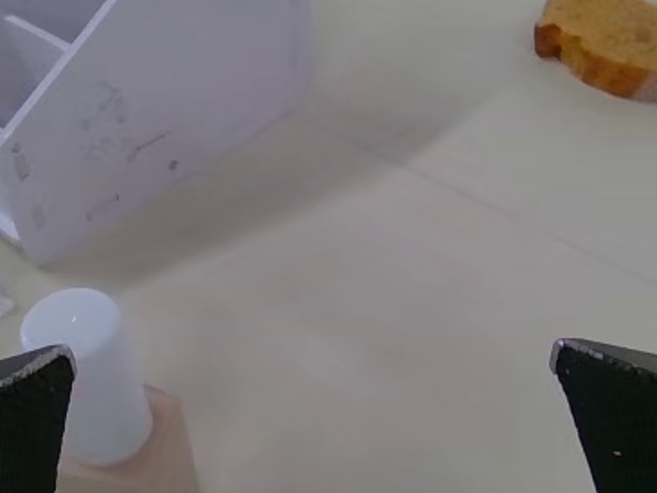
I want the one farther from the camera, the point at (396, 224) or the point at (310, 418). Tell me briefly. The point at (396, 224), I'd say.
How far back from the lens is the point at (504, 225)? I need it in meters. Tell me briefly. About 0.346 meters from the camera.
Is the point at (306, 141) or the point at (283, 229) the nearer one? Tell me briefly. the point at (283, 229)
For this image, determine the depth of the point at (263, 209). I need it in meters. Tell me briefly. That's 0.351 meters.
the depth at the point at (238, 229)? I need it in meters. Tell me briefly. The camera is 0.340 meters from the point at (238, 229).
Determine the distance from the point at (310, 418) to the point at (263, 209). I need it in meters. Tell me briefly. The distance is about 0.125 meters.
